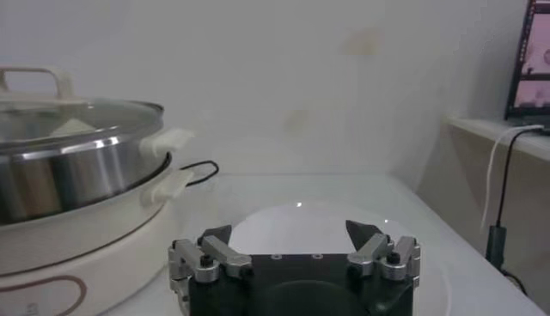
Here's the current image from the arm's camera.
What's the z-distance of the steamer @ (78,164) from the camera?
It's roughly 277 mm from the lens.
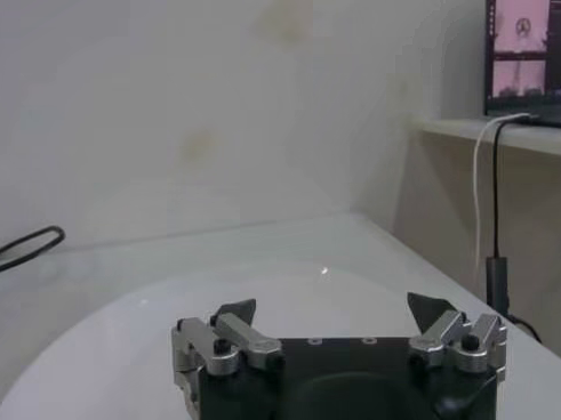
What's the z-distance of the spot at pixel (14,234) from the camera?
It's roughly 601 mm from the lens.
